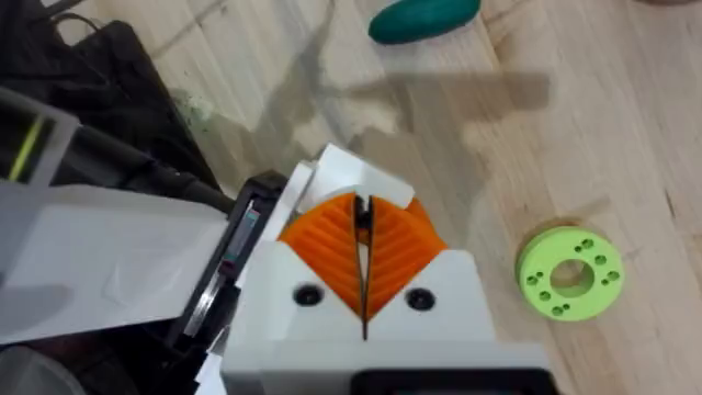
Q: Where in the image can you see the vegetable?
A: (x=422, y=18)
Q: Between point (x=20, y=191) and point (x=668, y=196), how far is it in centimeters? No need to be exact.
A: 43
